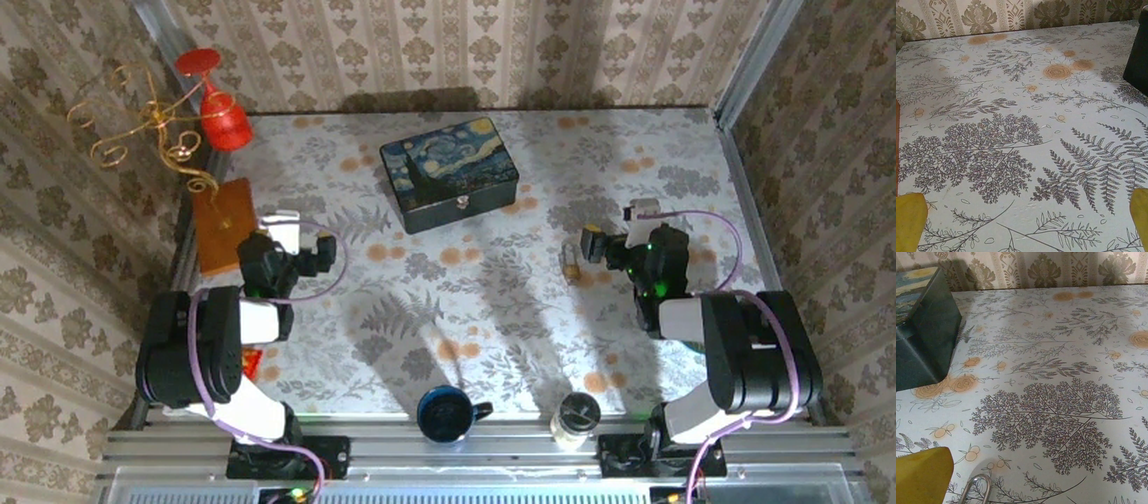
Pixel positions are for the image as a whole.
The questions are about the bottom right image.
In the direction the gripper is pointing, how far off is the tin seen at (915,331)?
146 mm
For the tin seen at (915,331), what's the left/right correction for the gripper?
left 144 mm
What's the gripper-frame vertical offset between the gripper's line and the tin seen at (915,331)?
up 26 mm
